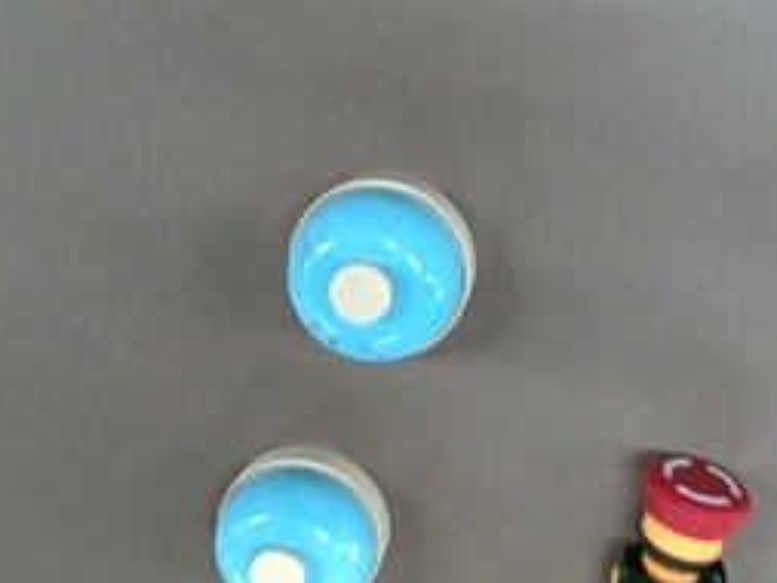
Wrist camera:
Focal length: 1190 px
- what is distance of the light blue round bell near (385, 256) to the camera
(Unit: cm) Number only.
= 37.6
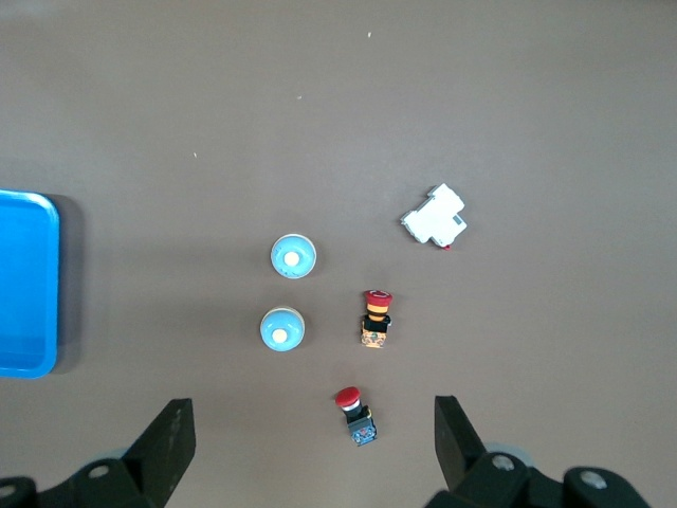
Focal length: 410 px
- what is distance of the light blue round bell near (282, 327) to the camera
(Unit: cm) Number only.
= 56.4
